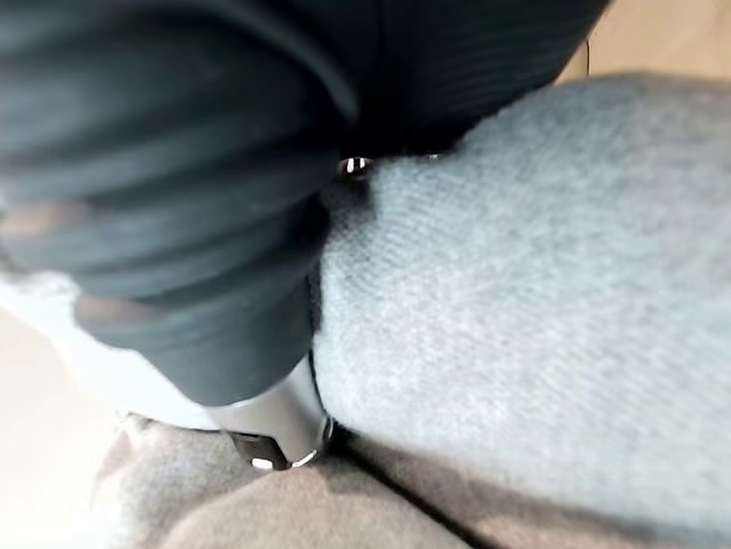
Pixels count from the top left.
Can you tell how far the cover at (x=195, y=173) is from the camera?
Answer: About 3.5 cm.
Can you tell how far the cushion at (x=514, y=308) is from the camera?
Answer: About 4.8 cm.
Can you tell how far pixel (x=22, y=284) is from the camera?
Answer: About 6.0 cm.
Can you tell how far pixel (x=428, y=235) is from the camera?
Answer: About 5.3 cm.
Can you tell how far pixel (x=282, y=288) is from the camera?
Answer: About 4.8 cm.
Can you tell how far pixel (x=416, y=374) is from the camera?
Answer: About 5.8 cm.
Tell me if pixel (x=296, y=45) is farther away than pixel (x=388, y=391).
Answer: No.
